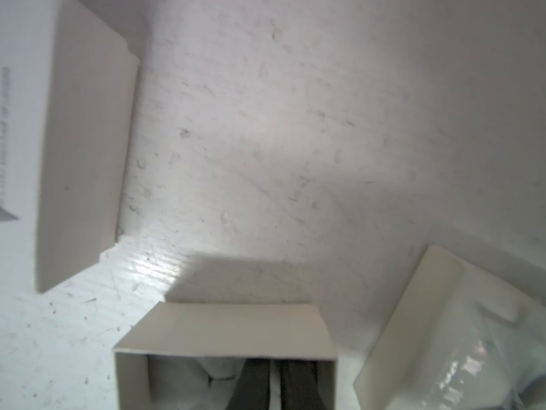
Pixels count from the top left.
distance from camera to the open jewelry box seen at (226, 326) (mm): 87
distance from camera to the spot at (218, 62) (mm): 87
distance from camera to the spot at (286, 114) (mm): 90
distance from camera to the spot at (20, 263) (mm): 64
